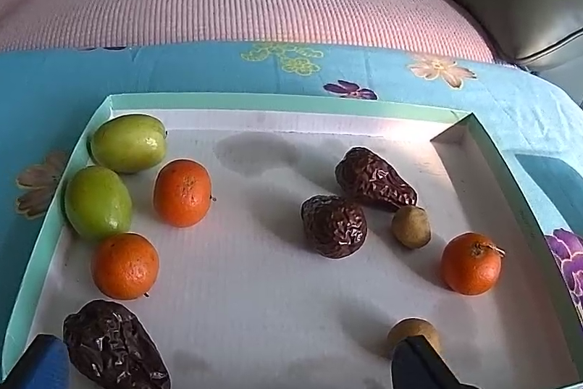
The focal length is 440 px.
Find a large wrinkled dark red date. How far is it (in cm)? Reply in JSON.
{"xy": [114, 353], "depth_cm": 18.2}
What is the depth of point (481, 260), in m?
0.212
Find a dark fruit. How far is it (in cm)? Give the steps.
Location: (332, 222)
Edge pixels: (303, 227), (366, 227)
Apparent span = 366 - 303 = 63 px
Real span ≈ 3.5 cm
Distance = focal length · real span / apparent span = 440 · 3.5 / 63 = 24.4 cm
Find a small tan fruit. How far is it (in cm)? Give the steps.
Location: (408, 226)
Edge pixels: (405, 205), (415, 248)
Apparent span = √((415 - 405)² + (248 - 205)²) = 44 px
Real span ≈ 2.5 cm
Distance = focal length · real span / apparent span = 440 · 2.5 / 44 = 25.0 cm
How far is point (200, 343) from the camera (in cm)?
21.3
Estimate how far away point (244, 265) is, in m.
0.246
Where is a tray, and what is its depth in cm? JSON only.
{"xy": [267, 334], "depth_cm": 21.7}
